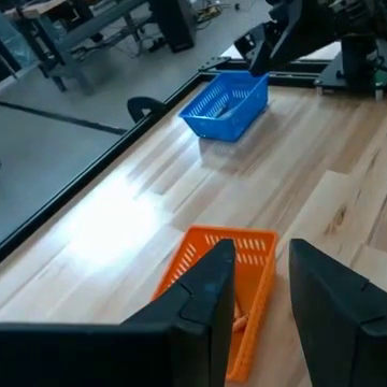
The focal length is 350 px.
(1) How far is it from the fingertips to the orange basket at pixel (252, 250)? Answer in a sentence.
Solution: The gap from the gripper tips to the orange basket at pixel (252, 250) is around 11.3 in.
